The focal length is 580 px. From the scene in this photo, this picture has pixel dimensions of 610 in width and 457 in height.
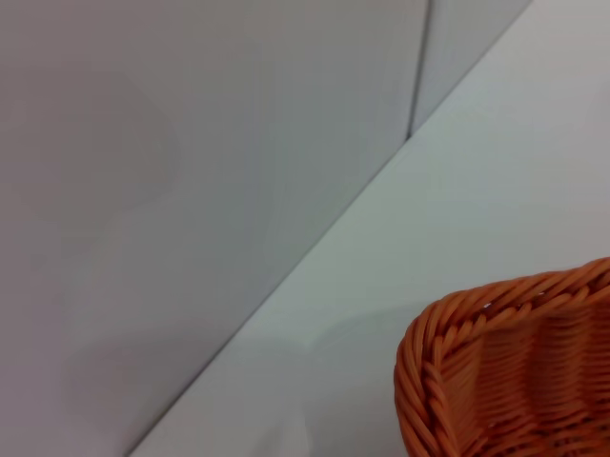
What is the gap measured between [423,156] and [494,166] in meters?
0.042

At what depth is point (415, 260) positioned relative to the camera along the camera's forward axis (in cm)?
32.5

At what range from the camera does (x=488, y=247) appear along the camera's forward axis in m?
0.323

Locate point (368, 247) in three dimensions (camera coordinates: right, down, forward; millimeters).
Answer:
(40, 9, 332)

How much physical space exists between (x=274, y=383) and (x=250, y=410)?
0.059ft

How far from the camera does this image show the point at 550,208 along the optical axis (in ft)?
1.087

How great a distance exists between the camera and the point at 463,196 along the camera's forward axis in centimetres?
34.1

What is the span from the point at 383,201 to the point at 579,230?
0.108 m

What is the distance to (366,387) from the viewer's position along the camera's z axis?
0.295m

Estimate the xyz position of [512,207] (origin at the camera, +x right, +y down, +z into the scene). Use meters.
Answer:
(0.122, -0.014, 0.334)

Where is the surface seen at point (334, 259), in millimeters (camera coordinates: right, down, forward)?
(20, 16, 331)

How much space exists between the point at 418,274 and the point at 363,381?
6.6 centimetres

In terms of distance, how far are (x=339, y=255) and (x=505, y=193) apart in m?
0.103

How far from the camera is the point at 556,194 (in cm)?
33.5

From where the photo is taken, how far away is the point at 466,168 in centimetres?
35.1

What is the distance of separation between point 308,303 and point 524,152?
16.1 cm

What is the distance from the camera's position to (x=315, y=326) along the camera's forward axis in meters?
0.313

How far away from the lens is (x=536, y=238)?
32.2 cm
